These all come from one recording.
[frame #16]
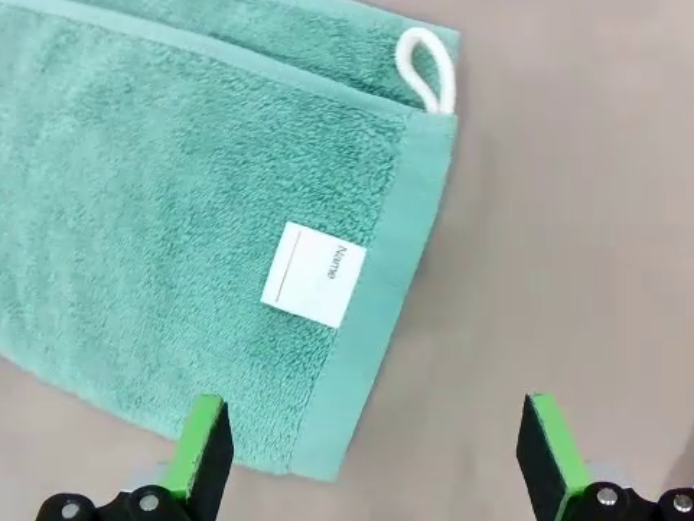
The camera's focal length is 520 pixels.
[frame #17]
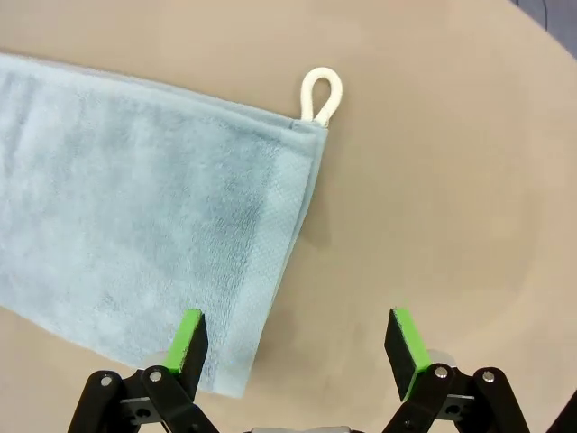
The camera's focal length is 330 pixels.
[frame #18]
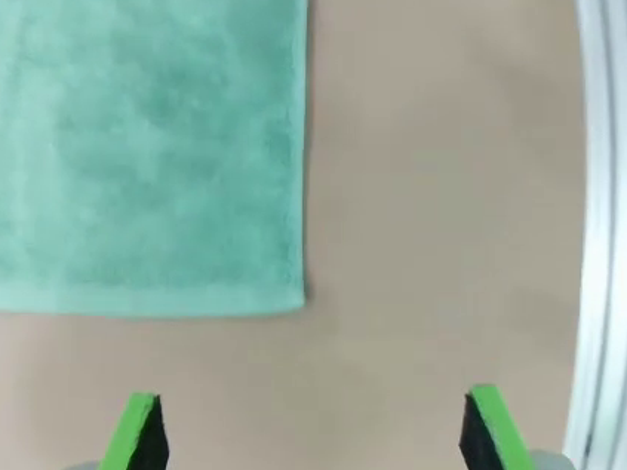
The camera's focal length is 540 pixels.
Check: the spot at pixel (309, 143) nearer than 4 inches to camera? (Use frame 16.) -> no
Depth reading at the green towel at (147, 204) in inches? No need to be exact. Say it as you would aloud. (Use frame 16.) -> eight inches
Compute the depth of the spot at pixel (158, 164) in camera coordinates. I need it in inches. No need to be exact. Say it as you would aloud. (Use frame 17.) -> six inches
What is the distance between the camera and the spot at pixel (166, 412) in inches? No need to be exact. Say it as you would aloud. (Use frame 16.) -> eight inches
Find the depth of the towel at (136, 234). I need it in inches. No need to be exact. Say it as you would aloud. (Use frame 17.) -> seven inches
